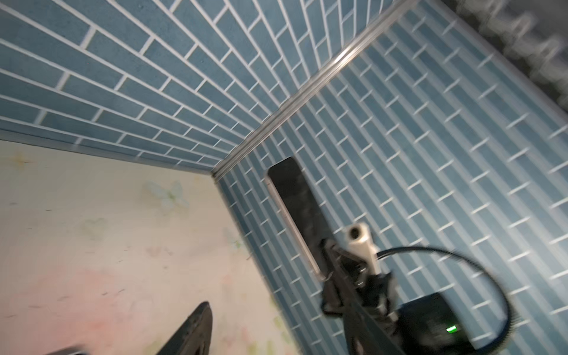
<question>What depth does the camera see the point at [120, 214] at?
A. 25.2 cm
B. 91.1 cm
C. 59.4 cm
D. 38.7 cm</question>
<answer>D. 38.7 cm</answer>
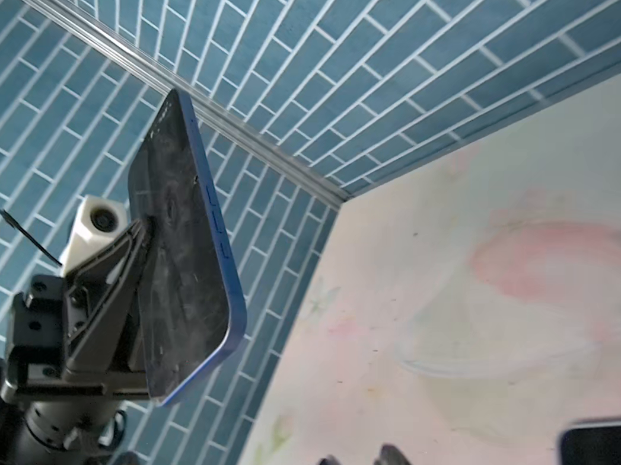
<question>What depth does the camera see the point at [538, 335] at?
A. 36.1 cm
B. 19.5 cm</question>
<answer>A. 36.1 cm</answer>
